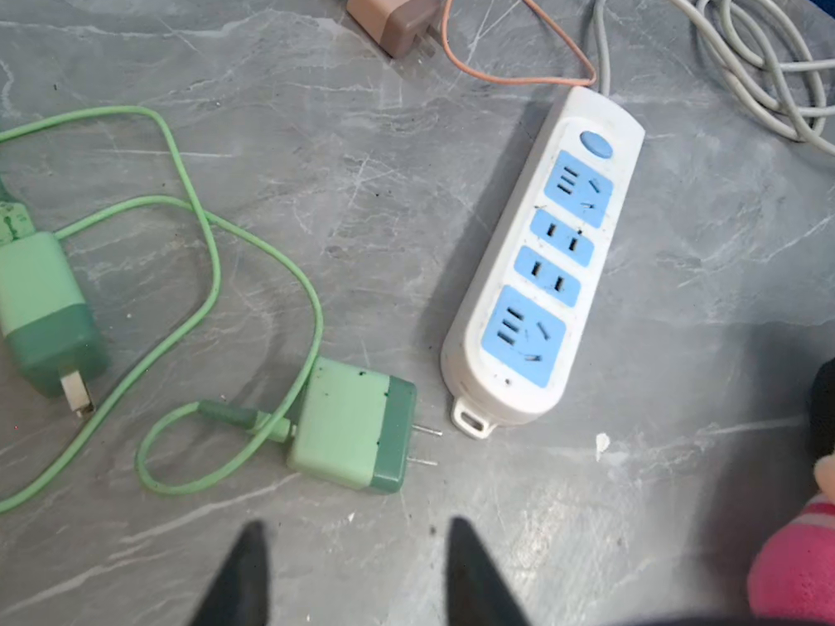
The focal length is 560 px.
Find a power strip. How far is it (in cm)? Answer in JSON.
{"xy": [513, 340], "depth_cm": 24.8}
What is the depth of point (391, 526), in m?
0.23
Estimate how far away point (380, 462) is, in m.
0.21
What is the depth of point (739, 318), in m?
0.32
